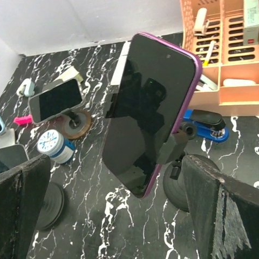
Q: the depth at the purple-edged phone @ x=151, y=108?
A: 7.6 inches
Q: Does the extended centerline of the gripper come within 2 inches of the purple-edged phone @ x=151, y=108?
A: yes
